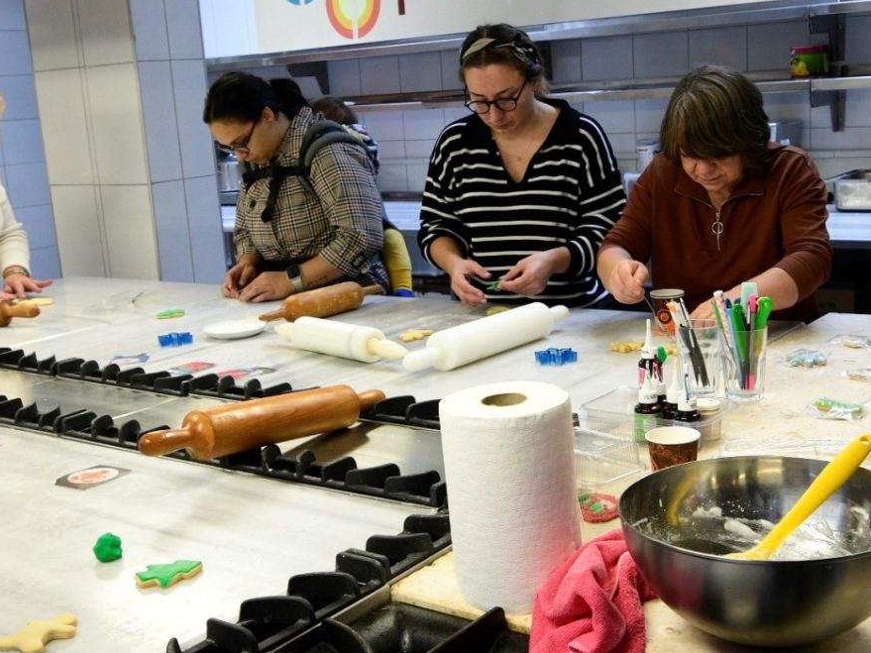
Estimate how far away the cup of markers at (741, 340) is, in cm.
211.9
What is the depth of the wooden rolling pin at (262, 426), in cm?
201.4
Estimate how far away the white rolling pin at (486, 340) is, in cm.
264.5
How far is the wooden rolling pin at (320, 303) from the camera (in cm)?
318.9
